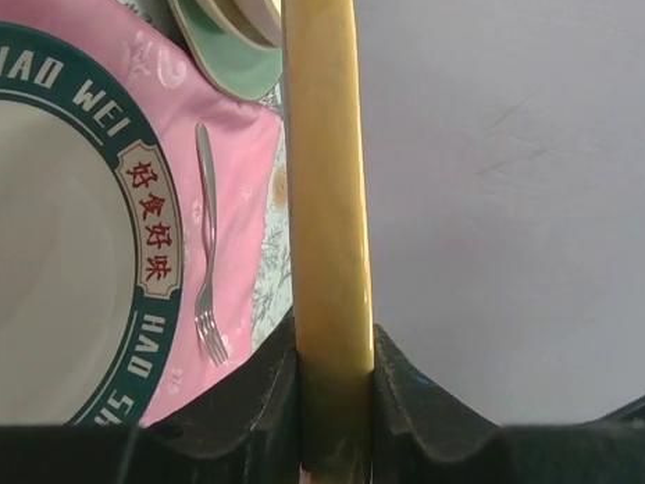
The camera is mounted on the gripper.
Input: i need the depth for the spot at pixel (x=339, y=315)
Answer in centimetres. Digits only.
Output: 10.6
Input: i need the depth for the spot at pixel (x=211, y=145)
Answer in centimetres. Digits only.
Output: 37.8
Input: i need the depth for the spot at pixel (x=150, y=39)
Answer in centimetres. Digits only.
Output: 29.0
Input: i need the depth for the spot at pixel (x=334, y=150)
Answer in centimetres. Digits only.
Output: 10.7
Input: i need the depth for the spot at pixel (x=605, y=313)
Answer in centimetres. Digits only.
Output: 53.2
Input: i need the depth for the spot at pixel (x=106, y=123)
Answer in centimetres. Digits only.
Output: 26.1
